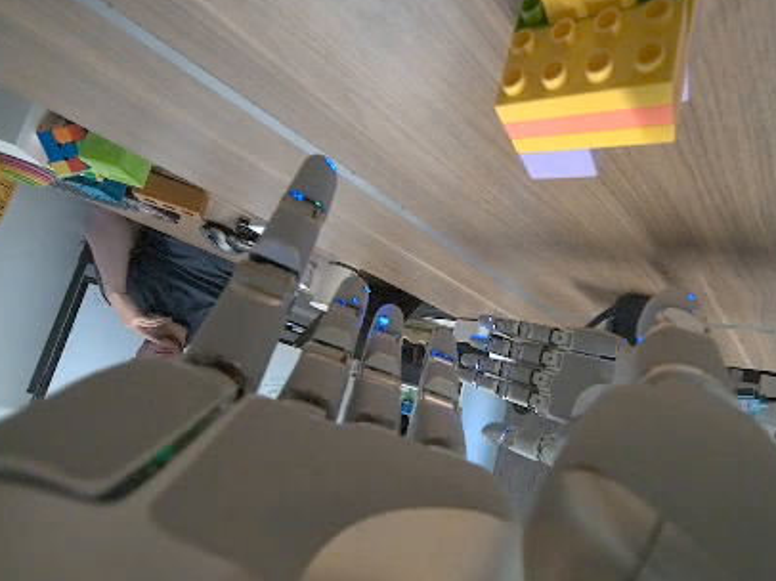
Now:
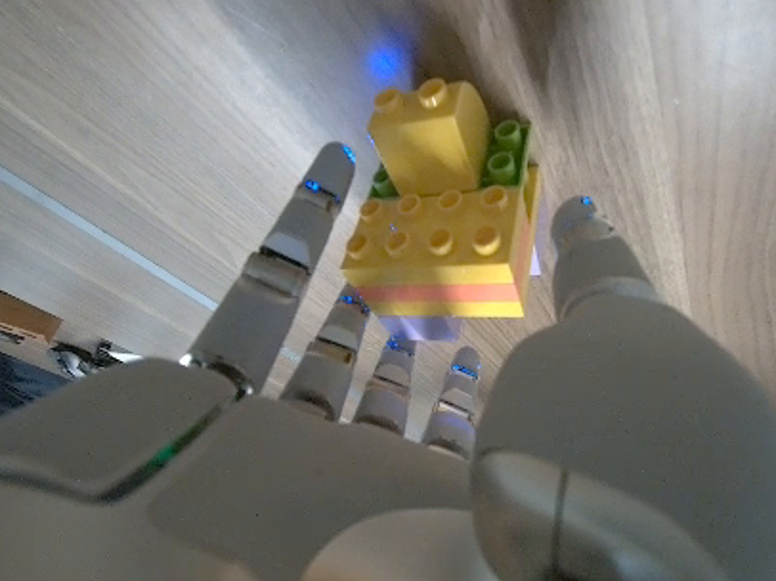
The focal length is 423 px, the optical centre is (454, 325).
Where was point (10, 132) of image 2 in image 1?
[178, 10]
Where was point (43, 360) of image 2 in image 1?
[195, 237]
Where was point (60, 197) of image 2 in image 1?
[217, 73]
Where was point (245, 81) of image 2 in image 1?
out of view
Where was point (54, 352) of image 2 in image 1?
[204, 229]
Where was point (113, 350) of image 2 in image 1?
[252, 224]
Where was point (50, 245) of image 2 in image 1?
[208, 122]
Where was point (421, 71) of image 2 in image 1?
out of view
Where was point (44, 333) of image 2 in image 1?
[199, 211]
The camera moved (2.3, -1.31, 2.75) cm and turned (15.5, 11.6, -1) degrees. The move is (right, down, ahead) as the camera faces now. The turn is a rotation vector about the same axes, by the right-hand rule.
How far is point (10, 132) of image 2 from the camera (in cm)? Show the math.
In image 1: (178, 10)
Lens distortion: small, but non-square pixels can throw off triangulation
Depth by eye ~ 22.9 cm
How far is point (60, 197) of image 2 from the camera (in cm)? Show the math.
In image 1: (217, 73)
Lens distortion: small, but non-square pixels can throw off triangulation
Depth by eye ~ 27.1 cm
